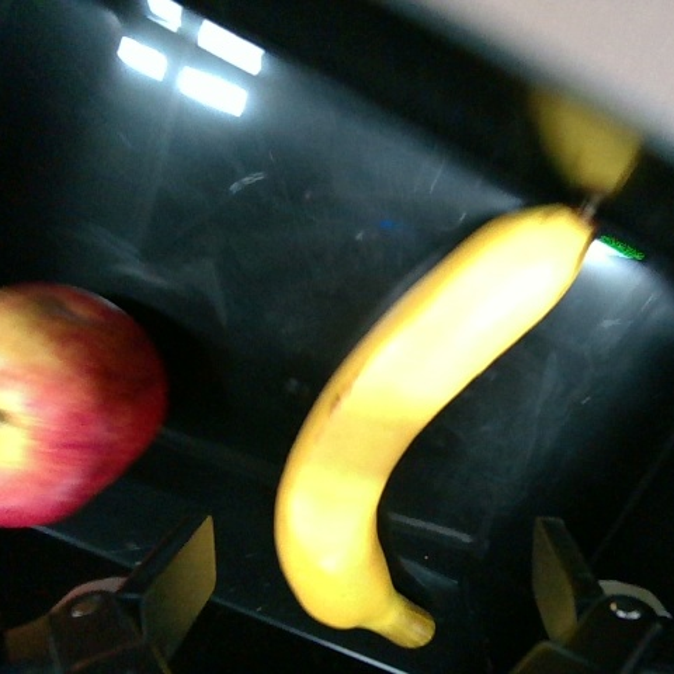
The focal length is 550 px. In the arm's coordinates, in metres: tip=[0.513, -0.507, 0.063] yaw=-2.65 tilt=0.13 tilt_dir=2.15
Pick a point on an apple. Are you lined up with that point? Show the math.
Apple: pixel (58, 372)
Going straight down, the gripper lands at: (377, 498)
Error right in the picture ≈ -0.089 m
Error up in the picture ≈ 0.057 m
Picture right, in the arm's axes = (cos(yaw), sin(yaw)) = (cos(-2.65), sin(-2.65)) = (-0.882, -0.472)
Picture up, in the arm's axes = (-sin(yaw), cos(yaw)) = (0.472, -0.882)
Move = error right * picture right + error up * picture up = -0.089 * (-0.882, -0.472) + 0.057 * (0.472, -0.882) = (0.105, -0.008) m
Goal = tip + move = (0.513, -0.507) + (0.105, -0.008) = (0.618, -0.515) m
Distance to move = sqrt(0.105^2 + (-0.008)^2) = 0.105 m
Lined up (within 0.02 m)? 0.105 >= 0.02, so no
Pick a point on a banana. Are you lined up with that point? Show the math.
Banana: pixel (497, 284)
Going straight down, the gripper lands at: (377, 498)
Error right in the picture ≈ 0.040 m
Error up in the picture ≈ 0.076 m
Picture right, in the arm's axes = (cos(yaw), sin(yaw)) = (cos(-2.65), sin(-2.65)) = (-0.882, -0.472)
Picture up, in the arm's axes = (-sin(yaw), cos(yaw)) = (0.472, -0.882)
Move = error right * picture right + error up * picture up = 0.040 * (-0.882, -0.472) + 0.076 * (0.472, -0.882) = (0.001, -0.086) m
Goal = tip + move = (0.513, -0.507) + (0.001, -0.086) = (0.514, -0.593) m
Distance to move = sqrt(0.001^2 + (-0.086)^2) = 0.086 m
Lined up (within 0.02 m)? 0.086 >= 0.02, so no
